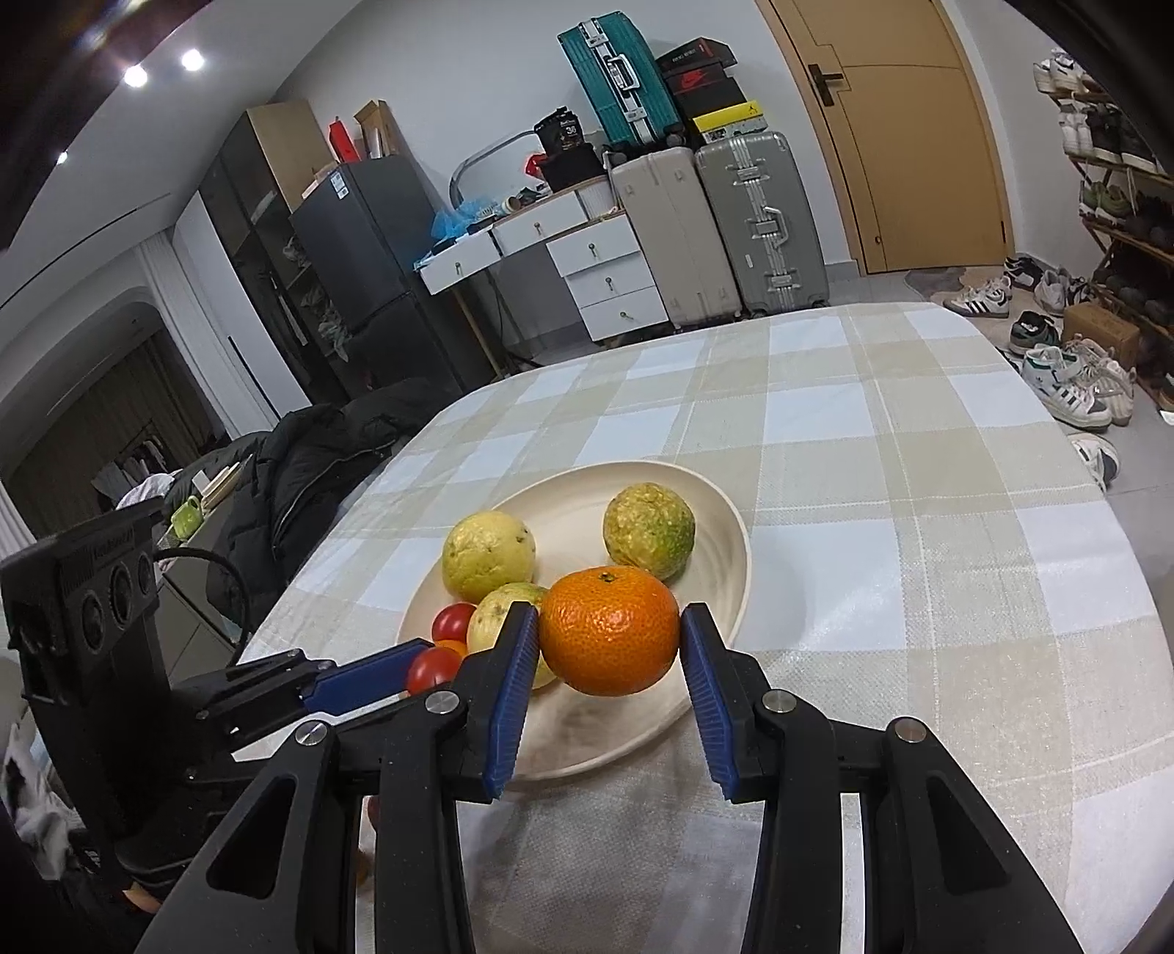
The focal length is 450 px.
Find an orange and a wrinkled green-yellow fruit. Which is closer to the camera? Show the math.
Orange: at (609, 624), depth ≈ 11.3 cm
Wrinkled green-yellow fruit: at (650, 528), depth ≈ 20.4 cm
Compare the depths: 11.3 < 20.4
Answer: orange
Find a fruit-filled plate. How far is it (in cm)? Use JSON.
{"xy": [572, 733], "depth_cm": 17.9}
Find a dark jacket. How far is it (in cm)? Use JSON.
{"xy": [320, 452], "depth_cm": 75.6}
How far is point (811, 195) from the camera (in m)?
1.532
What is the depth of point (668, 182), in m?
1.324
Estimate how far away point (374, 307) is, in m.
1.937
